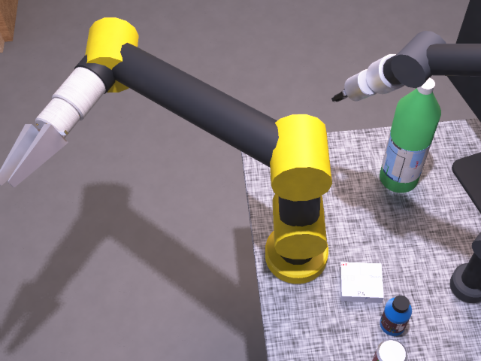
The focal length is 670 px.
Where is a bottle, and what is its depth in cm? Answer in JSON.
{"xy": [410, 138], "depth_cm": 133.5}
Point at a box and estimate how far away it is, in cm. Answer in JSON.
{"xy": [361, 282], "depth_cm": 134.2}
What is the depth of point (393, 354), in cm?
114.6
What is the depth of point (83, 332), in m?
2.060
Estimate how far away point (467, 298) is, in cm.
132.3
